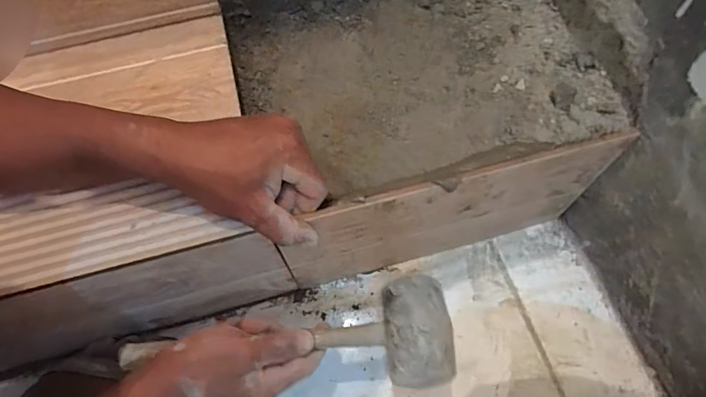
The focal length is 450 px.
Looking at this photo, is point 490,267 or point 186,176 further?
point 490,267

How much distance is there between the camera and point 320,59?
1.536ft

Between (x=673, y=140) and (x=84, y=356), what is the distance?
23.06 inches

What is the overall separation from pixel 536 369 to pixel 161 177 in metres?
0.414

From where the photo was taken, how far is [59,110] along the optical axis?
1.080ft

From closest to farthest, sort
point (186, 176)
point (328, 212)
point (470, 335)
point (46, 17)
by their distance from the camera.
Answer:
point (186, 176) → point (328, 212) → point (46, 17) → point (470, 335)

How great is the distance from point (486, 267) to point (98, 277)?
399 millimetres

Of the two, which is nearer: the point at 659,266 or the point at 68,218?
the point at 68,218

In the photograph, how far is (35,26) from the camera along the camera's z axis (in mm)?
408

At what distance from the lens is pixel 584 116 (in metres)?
0.408

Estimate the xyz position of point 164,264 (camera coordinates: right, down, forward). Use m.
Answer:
(-0.152, 0.053, 0.359)

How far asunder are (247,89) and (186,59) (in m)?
0.063

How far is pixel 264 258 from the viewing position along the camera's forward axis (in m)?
0.404

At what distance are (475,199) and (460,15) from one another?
213 millimetres

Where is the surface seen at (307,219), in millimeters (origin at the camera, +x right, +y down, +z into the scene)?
(-36, 17, 354)

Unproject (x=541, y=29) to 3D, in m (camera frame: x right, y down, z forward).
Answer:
(0.199, -0.179, 0.470)

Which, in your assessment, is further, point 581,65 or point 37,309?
point 581,65

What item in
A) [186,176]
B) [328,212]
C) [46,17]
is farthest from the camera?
[46,17]

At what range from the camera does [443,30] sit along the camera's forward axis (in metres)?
0.471

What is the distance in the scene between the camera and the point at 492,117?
0.422m

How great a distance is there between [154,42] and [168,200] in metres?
0.182

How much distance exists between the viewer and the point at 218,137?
0.316 m

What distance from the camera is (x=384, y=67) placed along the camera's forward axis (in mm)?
458
